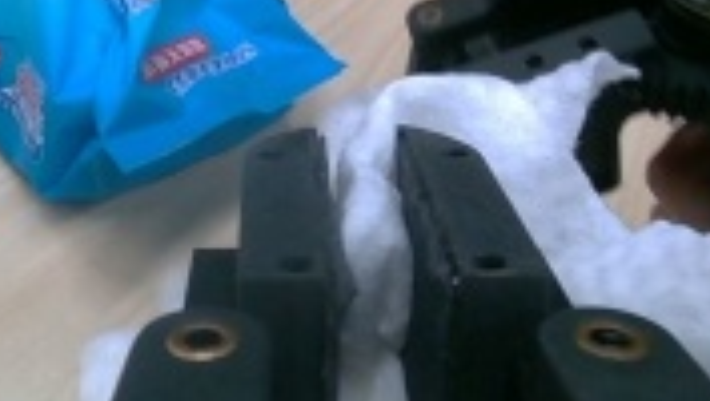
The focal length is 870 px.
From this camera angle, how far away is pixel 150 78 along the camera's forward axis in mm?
261

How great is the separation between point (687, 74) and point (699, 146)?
0.046 m

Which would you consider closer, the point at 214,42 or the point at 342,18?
the point at 214,42

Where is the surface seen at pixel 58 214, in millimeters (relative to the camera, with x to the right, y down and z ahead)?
(-96, 4, 272)

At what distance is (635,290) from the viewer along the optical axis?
103 millimetres

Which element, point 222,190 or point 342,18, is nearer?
point 222,190

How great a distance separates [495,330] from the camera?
7.9cm

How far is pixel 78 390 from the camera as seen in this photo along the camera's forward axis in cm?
23.2

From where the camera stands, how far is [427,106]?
0.403 ft

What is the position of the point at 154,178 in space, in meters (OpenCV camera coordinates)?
(-0.069, -0.008, 0.291)

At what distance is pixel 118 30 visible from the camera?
0.849ft

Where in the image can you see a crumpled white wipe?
(707, 310)

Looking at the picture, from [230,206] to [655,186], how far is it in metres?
0.146

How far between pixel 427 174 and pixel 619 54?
81mm

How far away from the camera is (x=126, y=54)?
0.827 ft

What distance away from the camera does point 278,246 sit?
0.082 m
